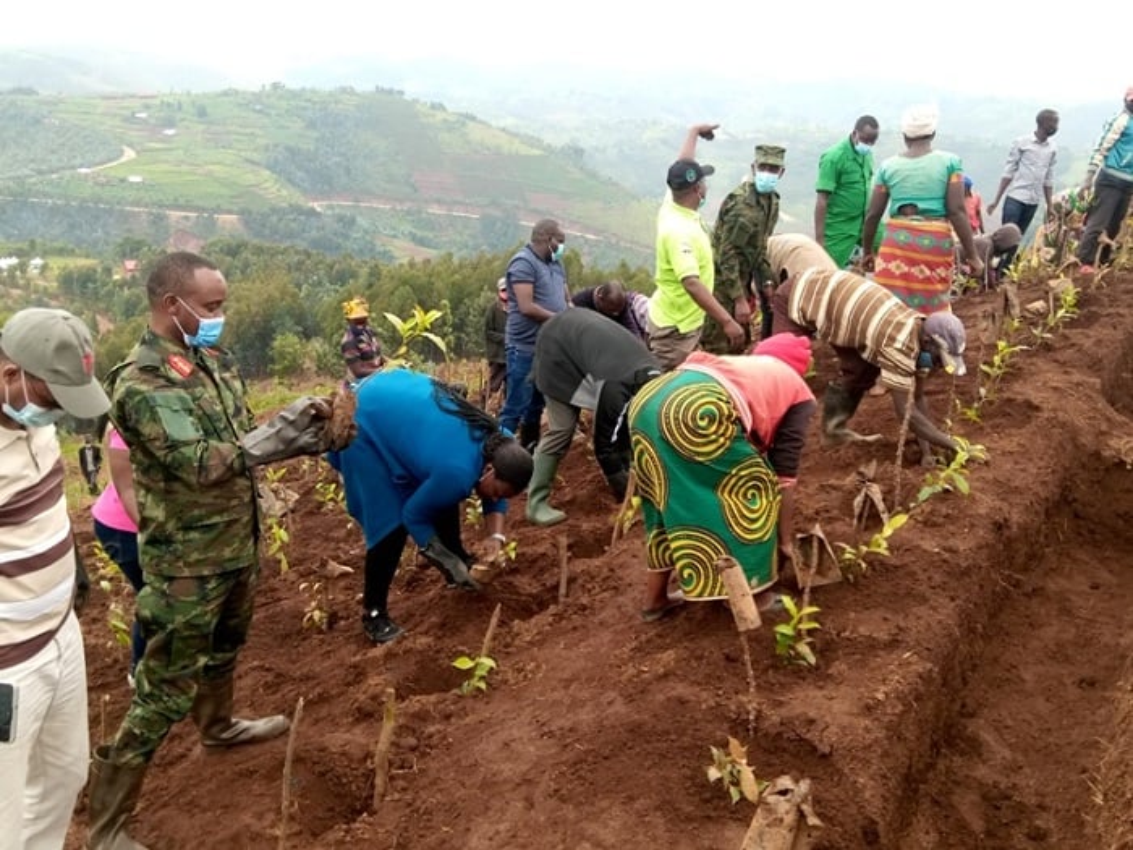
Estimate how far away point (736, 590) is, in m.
2.895
